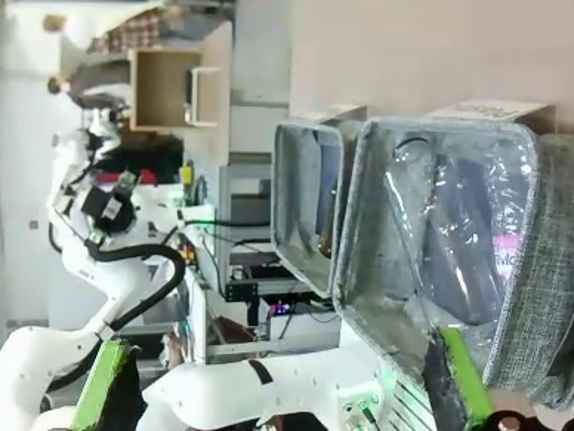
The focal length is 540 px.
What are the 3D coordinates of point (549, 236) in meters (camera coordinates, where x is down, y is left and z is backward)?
(0.014, -0.178, -0.335)

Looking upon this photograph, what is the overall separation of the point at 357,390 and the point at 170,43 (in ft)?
11.31

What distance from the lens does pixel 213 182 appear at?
2251 mm

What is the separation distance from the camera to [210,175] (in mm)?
2271

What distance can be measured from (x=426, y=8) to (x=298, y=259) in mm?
429

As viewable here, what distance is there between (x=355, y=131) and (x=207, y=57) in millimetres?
1704

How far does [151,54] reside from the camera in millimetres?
2244

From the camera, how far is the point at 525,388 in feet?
1.18

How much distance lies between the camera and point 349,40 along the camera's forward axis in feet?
2.61

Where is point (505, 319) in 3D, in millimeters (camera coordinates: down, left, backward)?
(70, -148, -341)

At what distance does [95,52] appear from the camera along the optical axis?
147.31 inches

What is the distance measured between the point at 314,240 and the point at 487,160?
1.490ft

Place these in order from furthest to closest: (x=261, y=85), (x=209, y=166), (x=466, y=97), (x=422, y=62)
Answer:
(x=261, y=85), (x=209, y=166), (x=422, y=62), (x=466, y=97)

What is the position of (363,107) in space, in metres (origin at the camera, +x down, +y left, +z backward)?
(-0.156, -0.110, -0.764)

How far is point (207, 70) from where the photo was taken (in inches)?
85.71

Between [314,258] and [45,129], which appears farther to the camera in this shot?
[45,129]

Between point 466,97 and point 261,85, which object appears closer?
point 466,97

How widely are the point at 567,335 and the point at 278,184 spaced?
0.61m

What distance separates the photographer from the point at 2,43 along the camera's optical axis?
13.145ft

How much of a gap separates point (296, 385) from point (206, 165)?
1522 millimetres

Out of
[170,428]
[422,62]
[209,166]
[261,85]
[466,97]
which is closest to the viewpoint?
[466,97]

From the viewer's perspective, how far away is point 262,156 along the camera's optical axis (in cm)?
273.6

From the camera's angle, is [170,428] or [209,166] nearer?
[170,428]
